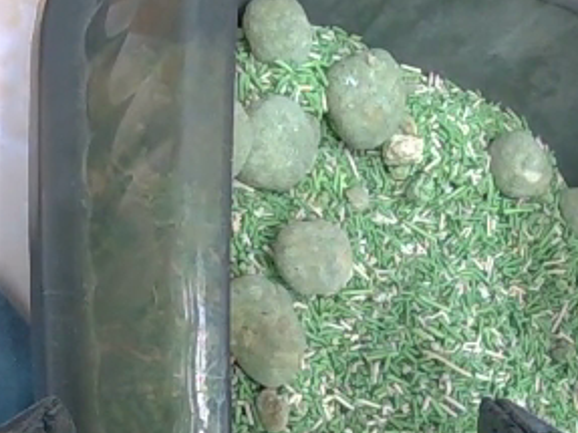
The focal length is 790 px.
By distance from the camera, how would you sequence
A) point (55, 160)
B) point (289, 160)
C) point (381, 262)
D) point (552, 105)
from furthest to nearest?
point (552, 105), point (381, 262), point (289, 160), point (55, 160)

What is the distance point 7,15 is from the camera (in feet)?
0.889

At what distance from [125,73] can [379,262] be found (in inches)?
5.33

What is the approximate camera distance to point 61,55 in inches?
7.85

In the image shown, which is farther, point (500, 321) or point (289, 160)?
point (500, 321)

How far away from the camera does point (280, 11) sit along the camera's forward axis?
0.271 m

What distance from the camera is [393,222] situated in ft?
0.978

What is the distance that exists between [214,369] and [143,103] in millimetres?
60

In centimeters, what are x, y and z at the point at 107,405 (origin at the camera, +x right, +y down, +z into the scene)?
(-3.8, 4.0, 16.1)

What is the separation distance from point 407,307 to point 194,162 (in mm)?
143

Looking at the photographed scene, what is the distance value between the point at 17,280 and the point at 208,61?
10.9 cm

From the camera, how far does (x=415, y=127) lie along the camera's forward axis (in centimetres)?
30.7

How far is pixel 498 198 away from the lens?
0.321 m

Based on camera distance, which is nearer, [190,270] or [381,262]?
[190,270]

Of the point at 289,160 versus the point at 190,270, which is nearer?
the point at 190,270

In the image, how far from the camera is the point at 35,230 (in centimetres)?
18.9

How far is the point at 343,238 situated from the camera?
27.6cm

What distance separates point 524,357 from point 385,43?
0.427 ft

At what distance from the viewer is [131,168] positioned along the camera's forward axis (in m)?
0.172

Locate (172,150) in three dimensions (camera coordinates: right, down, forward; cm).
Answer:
(-2.4, -1.3, 16.3)

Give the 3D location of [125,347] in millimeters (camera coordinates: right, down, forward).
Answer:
(-34, 27, 161)

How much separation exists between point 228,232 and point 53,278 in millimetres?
48

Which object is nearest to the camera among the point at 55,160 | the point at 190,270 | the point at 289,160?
the point at 190,270
